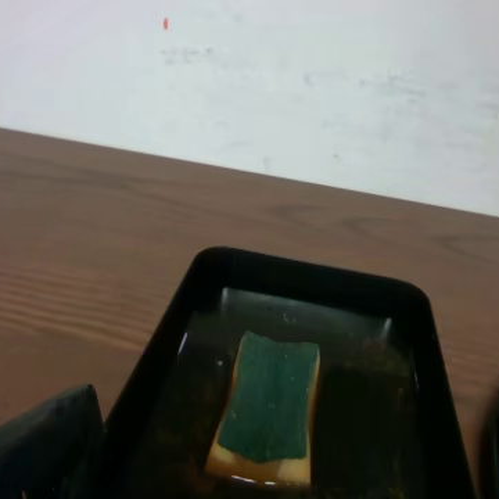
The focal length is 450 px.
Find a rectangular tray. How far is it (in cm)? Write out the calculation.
Location: (386, 438)
Endpoints: (133, 373), (445, 372)
Size in pixels = sqrt((445 - 133)^2 + (373 - 372)^2) = 312 px
True size ≈ 19.4 cm
Distance = focal length * true size / size in pixels = 450 * 19.4 / 312 = 28.0 cm
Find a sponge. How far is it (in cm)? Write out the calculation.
Location: (259, 452)
Endpoints: (227, 402), (310, 418)
Size in pixels = sqrt((310 - 227)^2 + (418 - 402)^2) = 85 px
True size ≈ 5.2 cm
Distance = focal length * true size / size in pixels = 450 * 5.2 / 85 = 27.5 cm
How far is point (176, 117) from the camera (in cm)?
57.6
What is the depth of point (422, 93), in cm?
54.3
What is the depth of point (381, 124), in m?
0.566
